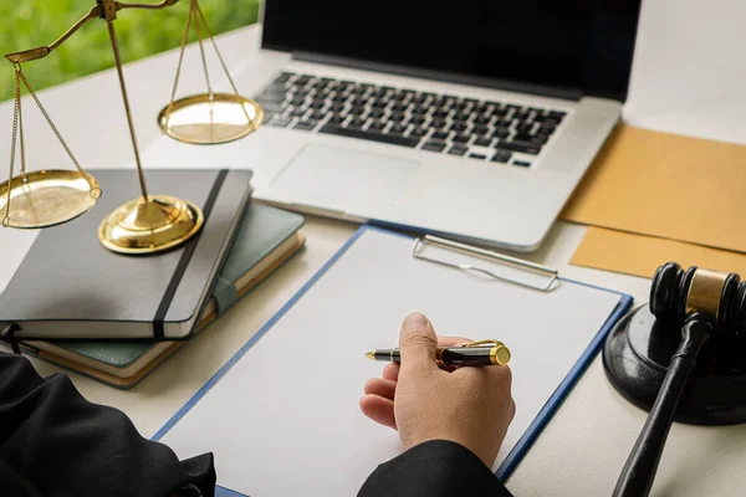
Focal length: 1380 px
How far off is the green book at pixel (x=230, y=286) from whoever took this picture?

1076 mm or so.

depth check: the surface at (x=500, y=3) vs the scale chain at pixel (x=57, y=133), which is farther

The surface at (x=500, y=3).

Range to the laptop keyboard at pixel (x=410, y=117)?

Maybe 1311 mm.

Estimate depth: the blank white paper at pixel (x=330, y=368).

Around 1010 mm.

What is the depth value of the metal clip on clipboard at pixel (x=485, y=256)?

It's 1113 mm away.

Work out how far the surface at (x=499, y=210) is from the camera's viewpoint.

It's about 1167 mm away.

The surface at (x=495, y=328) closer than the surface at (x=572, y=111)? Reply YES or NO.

YES

